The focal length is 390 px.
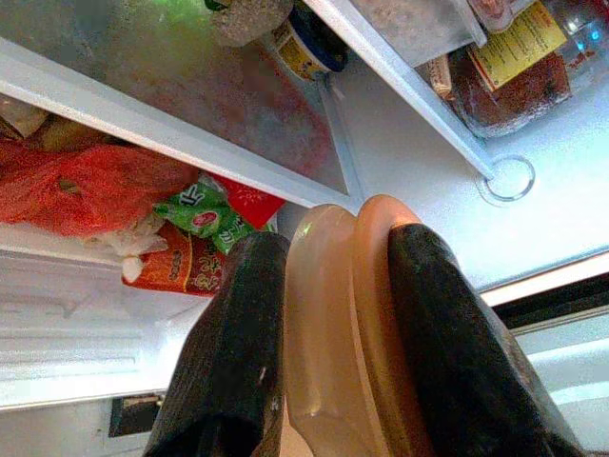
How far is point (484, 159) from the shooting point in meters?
0.378

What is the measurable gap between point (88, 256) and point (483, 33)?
42.4 cm

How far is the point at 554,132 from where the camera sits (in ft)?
1.219

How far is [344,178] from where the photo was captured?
1.598 feet

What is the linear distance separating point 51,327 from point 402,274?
678 millimetres

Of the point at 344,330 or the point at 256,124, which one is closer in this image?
the point at 344,330

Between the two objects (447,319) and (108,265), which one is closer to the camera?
(447,319)

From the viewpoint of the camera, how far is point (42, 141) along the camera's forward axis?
356 millimetres

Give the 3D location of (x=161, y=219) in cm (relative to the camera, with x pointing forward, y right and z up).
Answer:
(43.5, -16.7, 0.9)

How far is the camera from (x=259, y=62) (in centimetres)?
45.4

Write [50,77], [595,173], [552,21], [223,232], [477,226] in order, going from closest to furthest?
1. [50,77]
2. [552,21]
3. [595,173]
4. [477,226]
5. [223,232]

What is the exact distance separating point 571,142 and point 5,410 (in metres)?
0.781

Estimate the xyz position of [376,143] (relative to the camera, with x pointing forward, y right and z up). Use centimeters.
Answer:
(49.6, 8.8, 10.9)

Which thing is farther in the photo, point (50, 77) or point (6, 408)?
point (6, 408)

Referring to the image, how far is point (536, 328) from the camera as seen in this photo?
37.1 centimetres

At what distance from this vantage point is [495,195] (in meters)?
0.400

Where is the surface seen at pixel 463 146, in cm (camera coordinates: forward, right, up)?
(33.4, 13.6, 7.1)

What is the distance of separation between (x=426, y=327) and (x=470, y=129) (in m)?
0.344

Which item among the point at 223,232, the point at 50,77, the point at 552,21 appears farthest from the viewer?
the point at 223,232

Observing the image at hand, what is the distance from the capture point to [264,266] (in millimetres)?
78

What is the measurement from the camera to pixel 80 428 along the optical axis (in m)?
0.642

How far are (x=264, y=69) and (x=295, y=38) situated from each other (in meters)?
0.065
